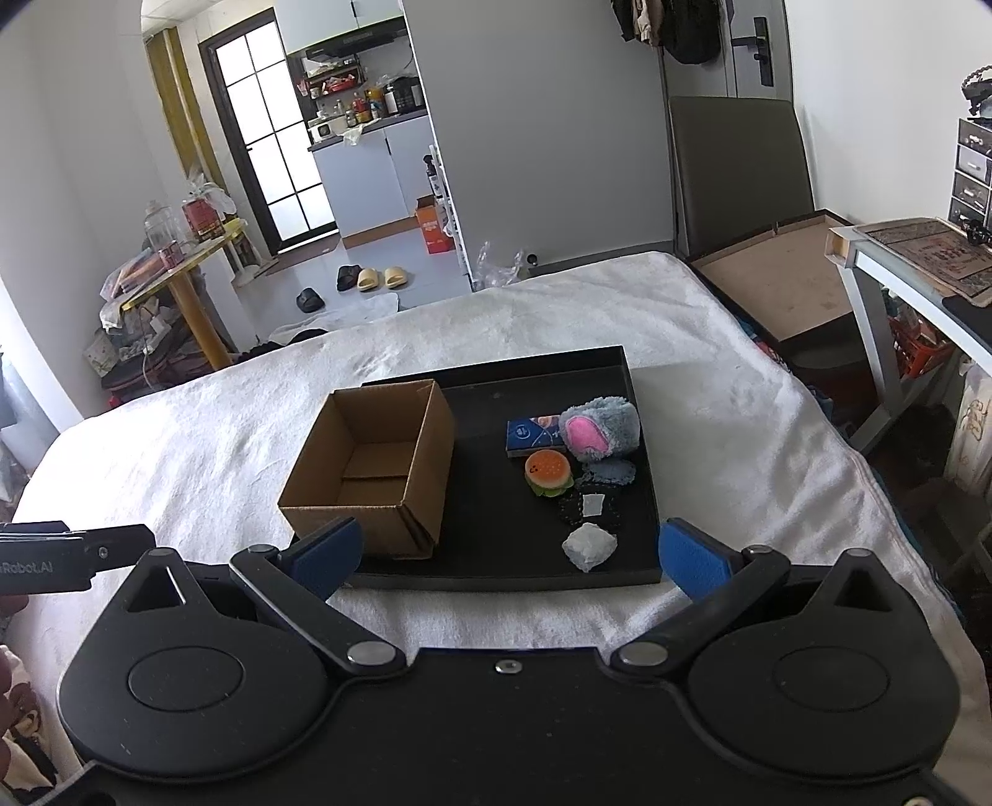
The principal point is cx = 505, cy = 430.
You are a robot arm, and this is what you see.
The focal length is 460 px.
Input: Identify the blue packet and give its position relative to the camera as x, y, z in cm, using the axes x right, y up, z backward.
Output: (2.7, -2.9, -52.0)
Input: Estimate the camera-relative 3D coordinates of the white label. Units: cm. Axes: x right, y up, z backward.
Output: (7.6, -9.3, -43.6)
Input: pos of the small burger toy relative to cam, x right, y up, z backward, in cm
Output: (3.8, -6.3, -46.6)
Input: What would the coordinates of the grey-and-pink plush be in the camera's reference frame (x right, y up, z backward), in cm?
Output: (8.9, -2.0, -45.1)
